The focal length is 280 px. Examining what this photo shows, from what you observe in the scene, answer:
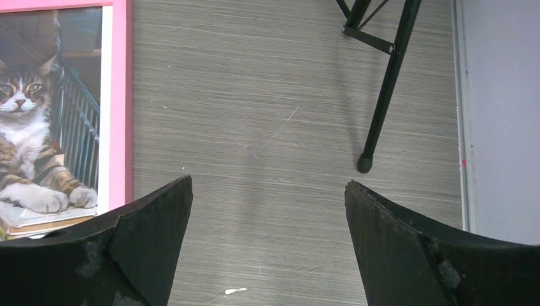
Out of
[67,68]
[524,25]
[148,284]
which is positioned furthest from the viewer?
[67,68]

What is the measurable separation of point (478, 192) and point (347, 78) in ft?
0.774

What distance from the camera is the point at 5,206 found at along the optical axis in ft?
1.089

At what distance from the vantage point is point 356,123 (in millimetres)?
387

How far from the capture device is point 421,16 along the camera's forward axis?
1.425ft

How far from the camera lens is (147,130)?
0.373 metres

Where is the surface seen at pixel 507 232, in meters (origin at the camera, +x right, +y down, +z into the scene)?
(0.281, 0.093, 0.325)

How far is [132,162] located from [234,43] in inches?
8.80

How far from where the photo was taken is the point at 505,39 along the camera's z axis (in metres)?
0.362

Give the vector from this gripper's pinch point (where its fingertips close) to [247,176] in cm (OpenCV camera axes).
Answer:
(-2.9, 1.2, 21.3)

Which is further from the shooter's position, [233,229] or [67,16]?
[67,16]

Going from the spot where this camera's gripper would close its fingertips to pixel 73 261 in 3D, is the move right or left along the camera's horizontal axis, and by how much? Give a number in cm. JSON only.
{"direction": "left", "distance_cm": 4.2}

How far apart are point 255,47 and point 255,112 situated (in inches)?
4.10

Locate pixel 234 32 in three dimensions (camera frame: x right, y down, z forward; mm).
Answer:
(-57, -183, 415)

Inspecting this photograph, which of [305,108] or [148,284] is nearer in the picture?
[148,284]

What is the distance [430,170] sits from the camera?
37.4 cm

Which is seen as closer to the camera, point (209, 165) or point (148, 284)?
point (148, 284)

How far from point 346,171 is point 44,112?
411mm

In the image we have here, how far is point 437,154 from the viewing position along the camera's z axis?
380 mm

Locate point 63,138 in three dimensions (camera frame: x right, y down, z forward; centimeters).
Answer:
(-27.1, -2.1, 35.5)

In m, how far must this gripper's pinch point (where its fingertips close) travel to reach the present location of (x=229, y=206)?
0.215

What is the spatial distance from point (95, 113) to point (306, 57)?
305 mm

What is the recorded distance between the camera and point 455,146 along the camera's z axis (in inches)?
15.10

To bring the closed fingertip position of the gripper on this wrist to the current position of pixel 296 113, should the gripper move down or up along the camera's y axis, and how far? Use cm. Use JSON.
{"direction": "up", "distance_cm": 7.3}

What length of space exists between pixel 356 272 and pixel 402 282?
28.3 centimetres

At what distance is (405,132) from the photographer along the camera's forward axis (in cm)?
38.6

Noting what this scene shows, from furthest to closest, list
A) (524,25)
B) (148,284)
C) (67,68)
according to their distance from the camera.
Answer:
(67,68)
(524,25)
(148,284)
